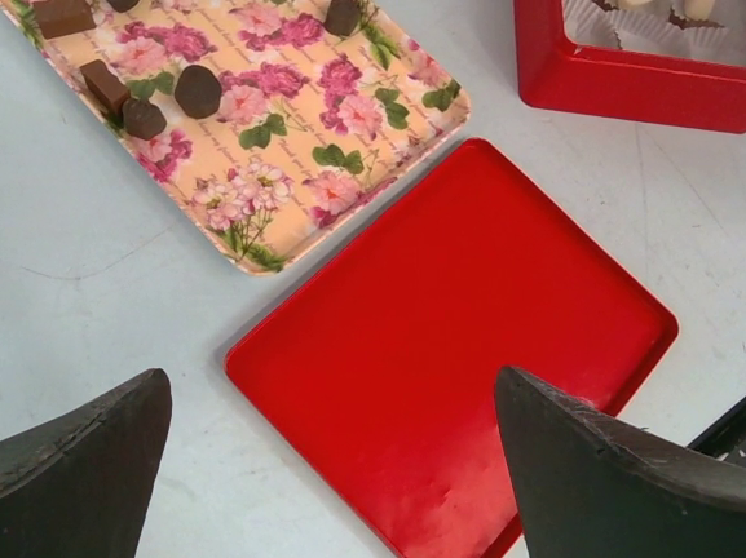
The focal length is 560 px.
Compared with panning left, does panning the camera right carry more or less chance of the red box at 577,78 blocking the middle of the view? more
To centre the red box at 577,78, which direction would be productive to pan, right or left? right
